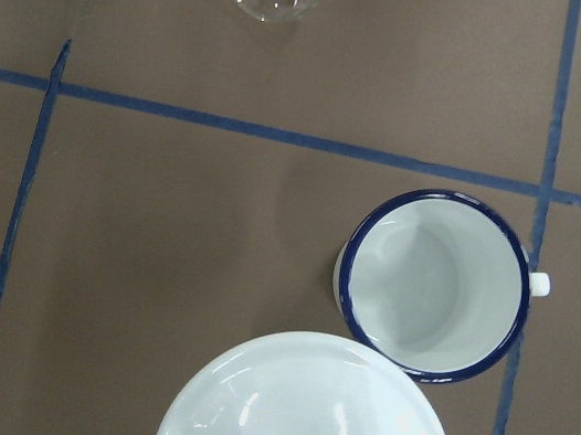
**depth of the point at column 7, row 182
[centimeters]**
39.0 cm

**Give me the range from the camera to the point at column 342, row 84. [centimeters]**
40.8 cm

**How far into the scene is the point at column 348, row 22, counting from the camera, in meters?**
0.414 m

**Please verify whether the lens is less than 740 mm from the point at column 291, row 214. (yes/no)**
yes

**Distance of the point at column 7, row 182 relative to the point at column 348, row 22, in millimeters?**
296 mm

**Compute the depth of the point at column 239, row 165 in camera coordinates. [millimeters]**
398 mm

